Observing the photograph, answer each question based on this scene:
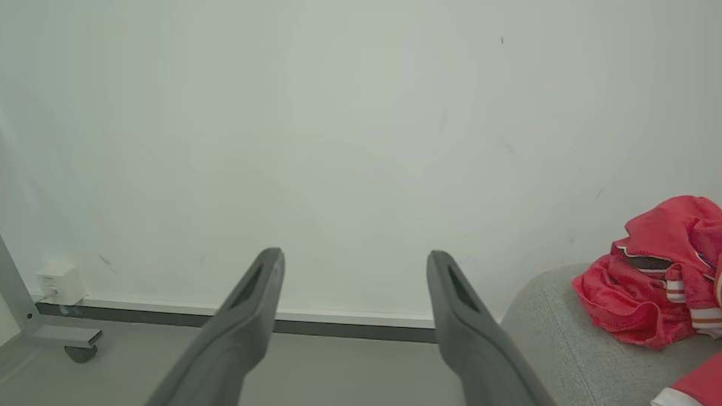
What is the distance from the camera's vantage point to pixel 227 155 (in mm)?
713

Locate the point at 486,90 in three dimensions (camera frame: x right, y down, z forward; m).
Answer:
(0.200, -0.180, 0.598)

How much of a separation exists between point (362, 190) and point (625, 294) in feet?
1.49

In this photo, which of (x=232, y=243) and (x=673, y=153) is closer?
(x=673, y=153)

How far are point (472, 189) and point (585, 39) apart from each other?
27.7cm

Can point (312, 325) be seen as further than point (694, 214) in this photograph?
Yes

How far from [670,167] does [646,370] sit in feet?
1.51

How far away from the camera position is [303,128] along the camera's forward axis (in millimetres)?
671

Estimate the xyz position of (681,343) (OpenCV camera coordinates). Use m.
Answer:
(0.265, 0.115, 0.280)

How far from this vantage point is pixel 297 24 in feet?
2.01

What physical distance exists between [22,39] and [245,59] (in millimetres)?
470

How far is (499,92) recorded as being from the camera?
0.59 m

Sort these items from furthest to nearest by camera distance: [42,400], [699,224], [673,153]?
1. [42,400]
2. [673,153]
3. [699,224]

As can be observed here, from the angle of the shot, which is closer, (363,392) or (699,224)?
(699,224)

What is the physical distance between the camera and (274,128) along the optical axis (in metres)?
0.68

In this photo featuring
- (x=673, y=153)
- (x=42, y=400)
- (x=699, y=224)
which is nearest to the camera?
(x=699, y=224)

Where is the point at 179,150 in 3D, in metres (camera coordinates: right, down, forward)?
(-0.364, -0.105, 0.727)

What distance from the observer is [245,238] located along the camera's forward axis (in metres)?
0.77

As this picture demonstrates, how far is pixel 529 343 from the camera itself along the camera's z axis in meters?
0.38

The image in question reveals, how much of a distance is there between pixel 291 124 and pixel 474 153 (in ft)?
1.08

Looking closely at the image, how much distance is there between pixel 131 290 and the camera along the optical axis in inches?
34.77

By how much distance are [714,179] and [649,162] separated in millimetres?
112

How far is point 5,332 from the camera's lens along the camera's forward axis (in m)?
0.73
